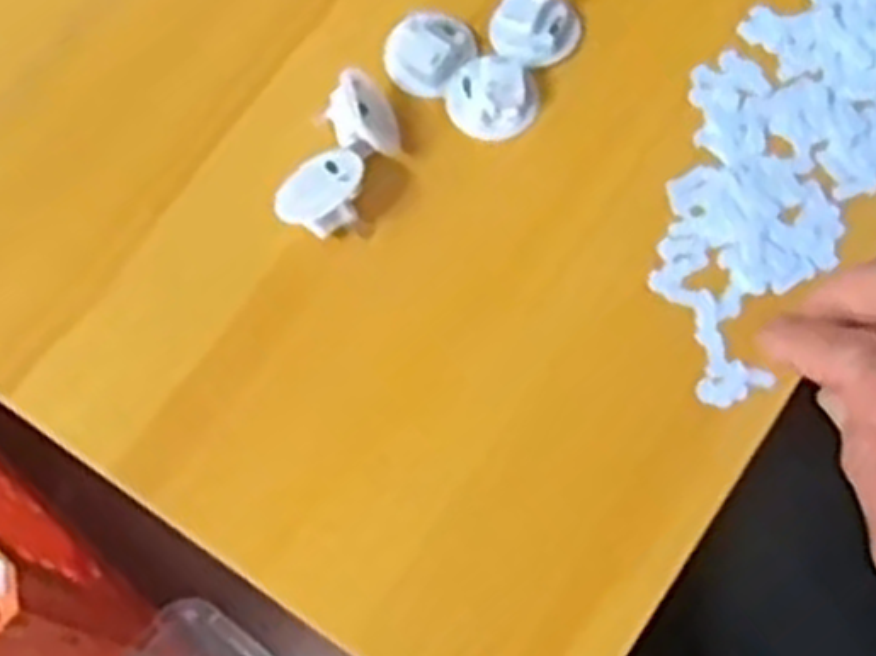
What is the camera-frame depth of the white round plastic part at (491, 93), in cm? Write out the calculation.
Edge pixels: (442, 98), (540, 98)
True size across the view ≈ 3.5 cm
Apparent size = 540 - 442 = 98 px
Focal length ≈ 1320 px
Depth = focal length × true size / apparent size = 1320 × 3.5 / 98 = 47.1 cm
